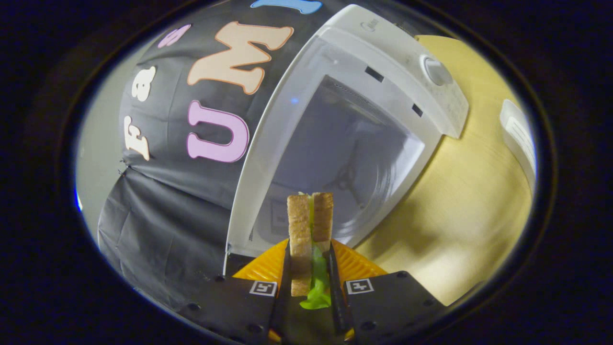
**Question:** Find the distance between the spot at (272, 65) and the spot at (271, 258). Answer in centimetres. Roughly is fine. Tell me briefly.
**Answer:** That's roughly 57 cm.

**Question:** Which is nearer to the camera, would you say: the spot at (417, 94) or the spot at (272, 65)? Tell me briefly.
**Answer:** It's the spot at (417, 94).

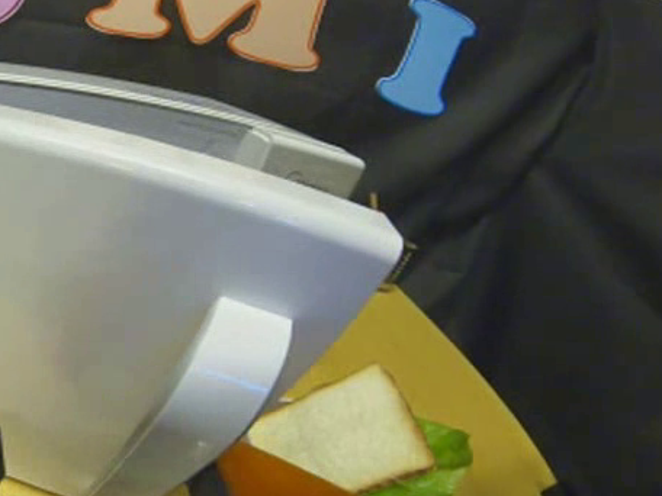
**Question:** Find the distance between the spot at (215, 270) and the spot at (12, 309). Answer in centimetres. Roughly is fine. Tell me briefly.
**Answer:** That's roughly 7 cm.

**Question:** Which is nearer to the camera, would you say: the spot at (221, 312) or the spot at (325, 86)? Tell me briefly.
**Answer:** It's the spot at (221, 312).

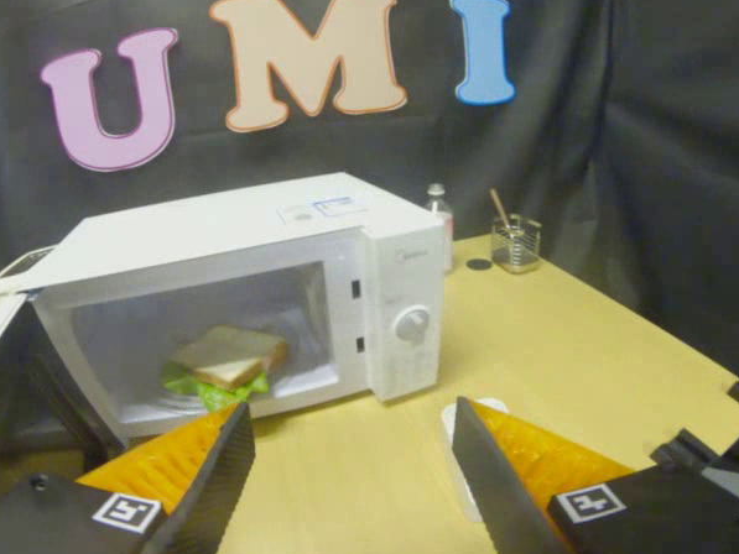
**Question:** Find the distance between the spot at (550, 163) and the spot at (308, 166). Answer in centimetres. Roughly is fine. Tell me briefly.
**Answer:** That's roughly 60 cm.

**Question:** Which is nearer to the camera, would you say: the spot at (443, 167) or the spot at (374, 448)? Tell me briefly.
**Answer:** It's the spot at (374, 448).

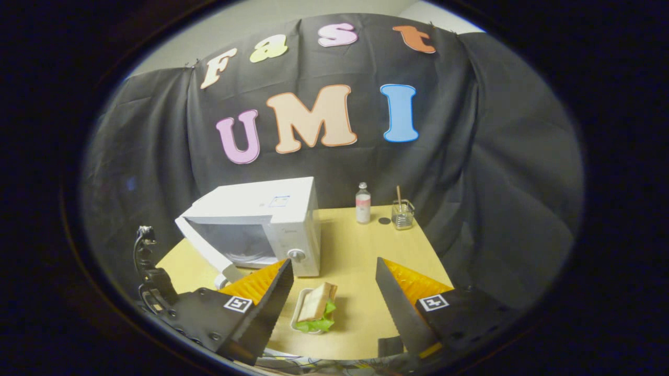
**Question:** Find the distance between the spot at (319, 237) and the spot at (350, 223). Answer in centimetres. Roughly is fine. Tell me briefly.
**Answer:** That's roughly 20 cm.

